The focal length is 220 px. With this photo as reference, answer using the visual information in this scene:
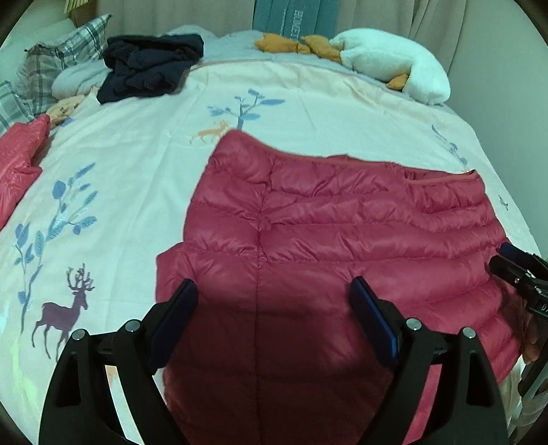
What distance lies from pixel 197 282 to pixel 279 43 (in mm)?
908

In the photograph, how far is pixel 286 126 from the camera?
368mm

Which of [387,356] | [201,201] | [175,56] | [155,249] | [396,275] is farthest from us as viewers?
[175,56]

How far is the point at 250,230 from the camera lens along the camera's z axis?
143 millimetres

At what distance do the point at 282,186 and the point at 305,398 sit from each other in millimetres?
149

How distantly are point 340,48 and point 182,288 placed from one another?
0.852m

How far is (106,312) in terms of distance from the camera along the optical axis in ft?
0.470

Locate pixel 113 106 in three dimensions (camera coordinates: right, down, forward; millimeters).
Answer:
(-408, -294, 383)

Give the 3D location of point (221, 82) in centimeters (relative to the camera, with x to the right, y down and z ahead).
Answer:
(-13.7, -36.6, 47.2)

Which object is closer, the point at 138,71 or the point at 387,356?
the point at 387,356

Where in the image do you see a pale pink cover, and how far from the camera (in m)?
(142, 176), 0.256 m

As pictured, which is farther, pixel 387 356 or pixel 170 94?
pixel 170 94

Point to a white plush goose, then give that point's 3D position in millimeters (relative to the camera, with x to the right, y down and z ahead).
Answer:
(394,62), at (408, -544, 506)

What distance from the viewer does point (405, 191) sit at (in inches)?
6.82

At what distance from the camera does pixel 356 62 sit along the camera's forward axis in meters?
0.565

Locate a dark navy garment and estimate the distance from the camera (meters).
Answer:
(149, 65), 0.367 meters

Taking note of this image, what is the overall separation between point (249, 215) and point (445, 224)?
183 millimetres

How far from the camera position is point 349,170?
17.7 centimetres

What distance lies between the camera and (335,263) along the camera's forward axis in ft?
0.411

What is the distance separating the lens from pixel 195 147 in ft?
0.987
